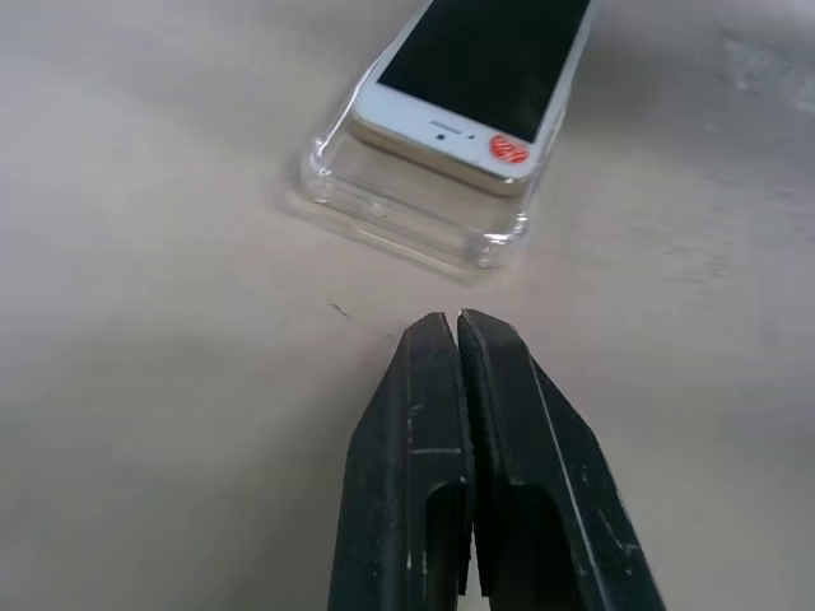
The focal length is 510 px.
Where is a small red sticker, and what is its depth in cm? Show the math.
Pixel: (504, 149)
Edge pixels: (491, 143), (526, 158)
Apparent span = √((526 - 491)² + (158 - 143)²) = 38 px
Physical span ≈ 1.0 cm
Distance = focal length · physical span / apparent span = 510 · 1.0 / 38 = 13.4 cm
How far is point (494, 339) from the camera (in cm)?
8.3
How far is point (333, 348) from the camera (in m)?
0.105
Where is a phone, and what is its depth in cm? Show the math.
Pixel: (465, 96)
Edge pixels: (396, 38), (564, 105)
Apparent span = √((564 - 396)² + (105 - 38)²) = 181 px
Physical span ≈ 5.5 cm
Distance = focal length · physical span / apparent span = 510 · 5.5 / 181 = 15.5 cm
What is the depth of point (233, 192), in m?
0.123
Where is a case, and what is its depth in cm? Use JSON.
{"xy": [389, 203], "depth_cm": 13.0}
